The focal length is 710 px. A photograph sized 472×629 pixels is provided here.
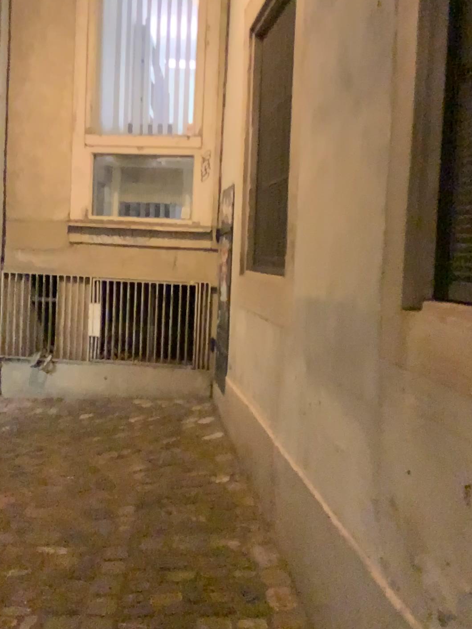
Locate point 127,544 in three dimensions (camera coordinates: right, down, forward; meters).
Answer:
(-0.39, 0.83, 2.64)

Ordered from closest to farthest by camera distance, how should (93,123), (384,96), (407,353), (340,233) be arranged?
(407,353) < (384,96) < (340,233) < (93,123)

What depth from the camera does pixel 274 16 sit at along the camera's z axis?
314cm

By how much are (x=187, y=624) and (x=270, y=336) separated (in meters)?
1.14

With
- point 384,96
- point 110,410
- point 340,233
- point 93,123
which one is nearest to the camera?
point 384,96

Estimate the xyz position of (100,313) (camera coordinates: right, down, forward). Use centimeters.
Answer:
(-94, -1, 497)

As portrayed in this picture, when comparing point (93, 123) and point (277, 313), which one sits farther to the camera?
point (93, 123)

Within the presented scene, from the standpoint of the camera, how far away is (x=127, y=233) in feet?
15.9

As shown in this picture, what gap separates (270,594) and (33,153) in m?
3.70

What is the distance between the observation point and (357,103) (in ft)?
5.89

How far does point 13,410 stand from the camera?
4.54m

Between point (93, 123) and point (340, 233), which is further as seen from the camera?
point (93, 123)

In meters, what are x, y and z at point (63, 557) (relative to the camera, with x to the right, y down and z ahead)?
(-0.59, 0.84, 2.52)

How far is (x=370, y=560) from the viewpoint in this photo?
164 cm

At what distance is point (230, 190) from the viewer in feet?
13.2

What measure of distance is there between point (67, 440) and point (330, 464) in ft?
7.42

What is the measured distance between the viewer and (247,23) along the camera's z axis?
10.7 ft

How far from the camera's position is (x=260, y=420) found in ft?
9.87

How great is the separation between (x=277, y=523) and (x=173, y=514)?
1.61 ft

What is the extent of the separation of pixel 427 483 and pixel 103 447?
2684mm

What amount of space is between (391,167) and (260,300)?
163 cm

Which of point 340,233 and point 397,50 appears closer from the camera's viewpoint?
point 397,50

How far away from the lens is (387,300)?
158 centimetres
